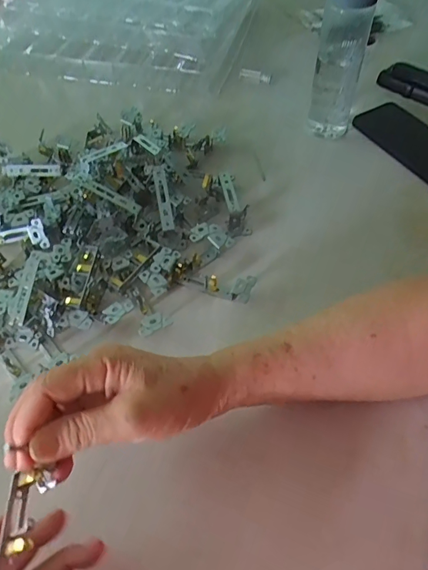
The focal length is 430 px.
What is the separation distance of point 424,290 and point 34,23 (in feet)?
2.55

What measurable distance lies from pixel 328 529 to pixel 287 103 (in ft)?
1.87

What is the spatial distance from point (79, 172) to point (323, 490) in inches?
17.40

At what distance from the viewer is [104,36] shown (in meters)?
0.72

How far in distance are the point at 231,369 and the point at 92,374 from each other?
0.323 feet

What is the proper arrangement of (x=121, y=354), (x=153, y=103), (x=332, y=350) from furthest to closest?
(x=153, y=103) → (x=332, y=350) → (x=121, y=354)

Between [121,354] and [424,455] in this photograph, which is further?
[424,455]

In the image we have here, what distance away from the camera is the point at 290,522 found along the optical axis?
1.081 ft

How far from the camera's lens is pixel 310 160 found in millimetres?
672

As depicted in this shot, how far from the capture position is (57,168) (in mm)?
542

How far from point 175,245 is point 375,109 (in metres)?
0.41

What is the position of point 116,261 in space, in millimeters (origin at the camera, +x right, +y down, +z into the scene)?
(-104, -25, 454)

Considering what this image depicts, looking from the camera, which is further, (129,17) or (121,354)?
(129,17)

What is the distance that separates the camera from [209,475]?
340 mm

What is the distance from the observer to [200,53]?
68.6 cm

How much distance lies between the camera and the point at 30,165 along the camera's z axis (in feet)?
1.79

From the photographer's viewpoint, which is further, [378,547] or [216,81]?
[216,81]

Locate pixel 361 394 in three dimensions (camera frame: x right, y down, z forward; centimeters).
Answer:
(12.4, 9.2, 35.9)

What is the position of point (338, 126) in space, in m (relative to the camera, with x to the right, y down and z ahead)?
(0.185, -0.235, 0.631)

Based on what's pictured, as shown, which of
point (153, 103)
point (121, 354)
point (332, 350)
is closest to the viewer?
point (121, 354)

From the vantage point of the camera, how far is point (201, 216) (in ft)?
1.72

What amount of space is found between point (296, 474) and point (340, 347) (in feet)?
0.36

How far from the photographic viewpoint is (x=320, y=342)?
332mm
